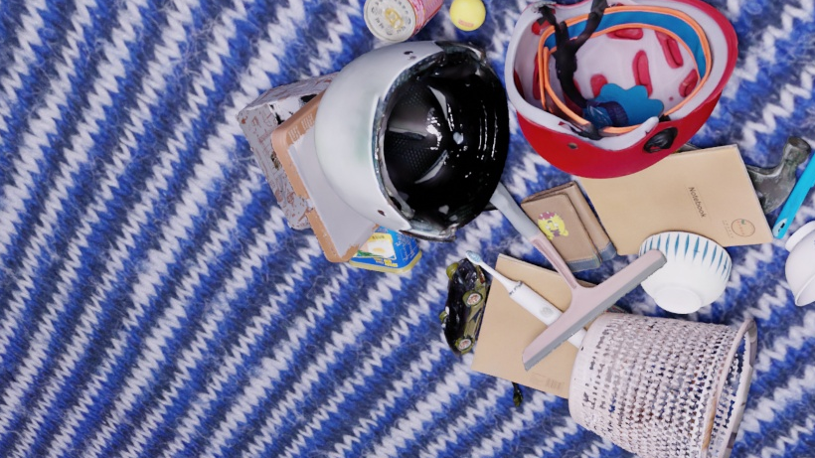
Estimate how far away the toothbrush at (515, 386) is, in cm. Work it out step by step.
Edge pixels: (488, 285), (520, 407)
Actual span across the view ≈ 18.3 cm
Span in the image = √((520 - 488)² + (407 - 285)²) = 126 px
Focal length ≈ 910 px
Depth = focal length × actual span / span in the image = 910 × 18.3 / 126 = 132.2 cm
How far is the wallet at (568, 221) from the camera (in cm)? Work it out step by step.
Edge pixels: (546, 189), (595, 268)
Actual span across the view ≈ 11.9 cm
Span in the image = √((595 - 546)² + (268 - 189)²) = 93 px
Depth = focal length × actual span / span in the image = 910 × 11.9 / 93 = 116.4 cm
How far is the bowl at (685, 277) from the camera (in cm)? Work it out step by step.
Edge pixels: (641, 283), (727, 283)
Actual span across the view ≈ 10.7 cm
Span in the image = 727 - 641 = 86 px
Depth = focal length × actual span / span in the image = 910 × 10.7 / 86 = 113.2 cm
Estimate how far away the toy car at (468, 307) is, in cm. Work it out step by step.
Edge pixels: (469, 260), (458, 355)
Actual span across the view ≈ 13.4 cm
Span in the image = √((469 - 458)² + (355 - 260)²) = 96 px
Depth = focal length × actual span / span in the image = 910 × 13.4 / 96 = 127.0 cm
